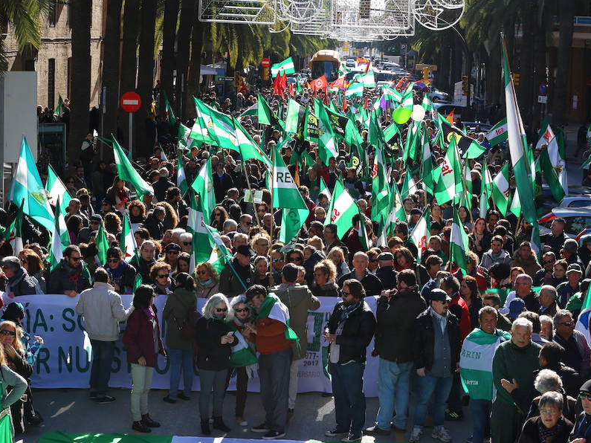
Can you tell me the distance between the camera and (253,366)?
10.9m

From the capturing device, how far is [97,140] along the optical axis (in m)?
27.7

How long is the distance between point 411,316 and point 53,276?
3780 mm

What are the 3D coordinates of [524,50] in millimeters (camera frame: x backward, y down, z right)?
(-45003, -6743, 9010)

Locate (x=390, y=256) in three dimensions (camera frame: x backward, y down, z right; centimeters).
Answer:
(-1182, 36, 98)

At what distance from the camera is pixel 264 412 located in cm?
1074

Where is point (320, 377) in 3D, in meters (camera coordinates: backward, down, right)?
(-11.43, 1.57, 0.25)

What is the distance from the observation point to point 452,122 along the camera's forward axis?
29.7 m

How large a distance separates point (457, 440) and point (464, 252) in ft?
10.5

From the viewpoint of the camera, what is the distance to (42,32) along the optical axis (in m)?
38.2

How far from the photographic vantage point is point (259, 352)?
10117 mm

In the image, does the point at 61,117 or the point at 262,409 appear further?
the point at 61,117

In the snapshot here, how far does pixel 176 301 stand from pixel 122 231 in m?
2.88

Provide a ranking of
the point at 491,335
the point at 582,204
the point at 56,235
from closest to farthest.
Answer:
the point at 491,335 → the point at 56,235 → the point at 582,204

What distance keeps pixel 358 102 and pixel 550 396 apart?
3903 centimetres

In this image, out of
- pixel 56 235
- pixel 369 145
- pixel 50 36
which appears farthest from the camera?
pixel 50 36

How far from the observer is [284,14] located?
41588mm

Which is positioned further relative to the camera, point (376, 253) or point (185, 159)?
point (185, 159)

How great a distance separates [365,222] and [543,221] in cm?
482

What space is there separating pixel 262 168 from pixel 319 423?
1321 centimetres

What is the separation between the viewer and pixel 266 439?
392 inches

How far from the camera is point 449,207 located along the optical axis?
18214 millimetres

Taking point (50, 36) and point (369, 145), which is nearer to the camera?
point (369, 145)
